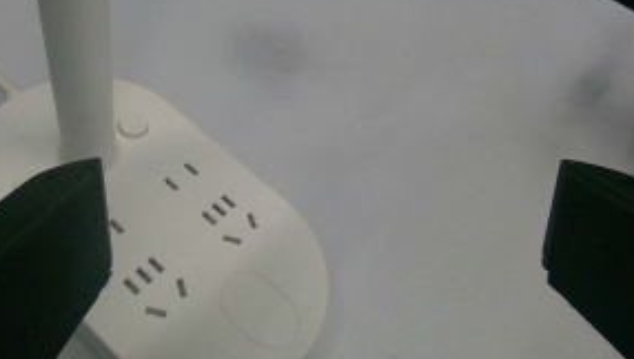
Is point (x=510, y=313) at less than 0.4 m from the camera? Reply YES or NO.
YES
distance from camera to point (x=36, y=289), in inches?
Estimated at 2.7 in.
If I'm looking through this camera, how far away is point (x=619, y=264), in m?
The camera is 0.080 m from point (x=619, y=264).
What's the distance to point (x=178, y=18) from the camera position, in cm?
It's about 32.1 cm away.
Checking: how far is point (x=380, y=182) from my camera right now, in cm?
It's roughly 29.6 cm from the lens.
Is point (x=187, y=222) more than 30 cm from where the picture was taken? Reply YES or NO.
NO
